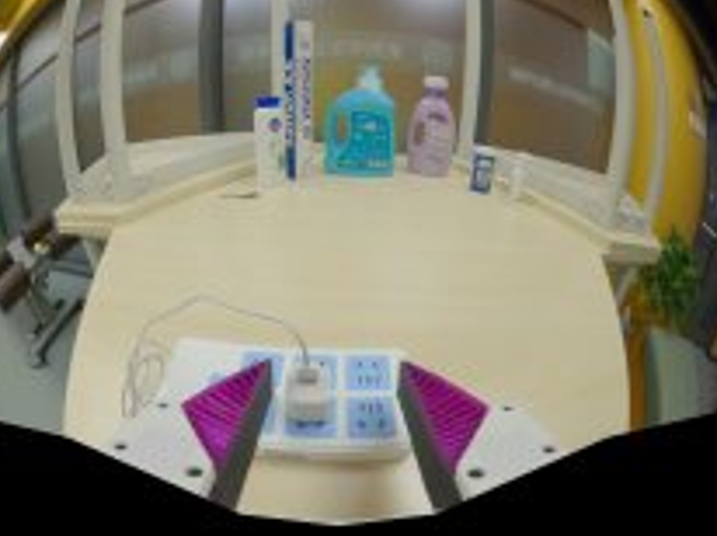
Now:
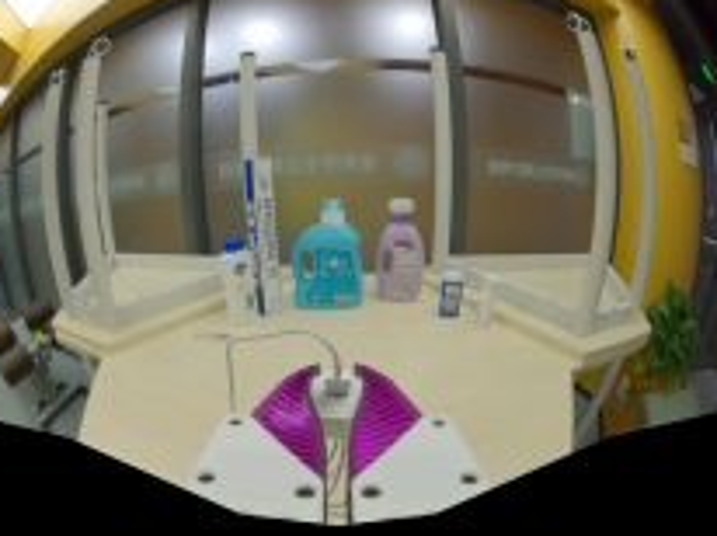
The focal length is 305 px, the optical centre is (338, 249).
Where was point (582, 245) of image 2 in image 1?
[598, 163]
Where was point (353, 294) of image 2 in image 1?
[386, 160]
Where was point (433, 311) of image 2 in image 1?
[464, 186]
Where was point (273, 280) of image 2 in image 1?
[306, 141]
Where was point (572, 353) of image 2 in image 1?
[599, 240]
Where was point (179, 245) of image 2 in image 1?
[193, 127]
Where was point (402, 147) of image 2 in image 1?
[429, 41]
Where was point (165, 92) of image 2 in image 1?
out of view
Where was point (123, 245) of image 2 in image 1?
[132, 136]
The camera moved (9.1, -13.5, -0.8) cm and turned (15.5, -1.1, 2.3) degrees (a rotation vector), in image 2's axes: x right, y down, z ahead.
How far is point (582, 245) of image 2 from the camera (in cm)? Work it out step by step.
In image 1: (598, 163)
Lens distortion: too large to triangulate
Depth by eye ≈ 105.8 cm
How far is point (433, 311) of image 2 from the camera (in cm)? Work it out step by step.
In image 1: (464, 186)
Lens distortion: too large to triangulate
Depth by eye ≈ 75.3 cm
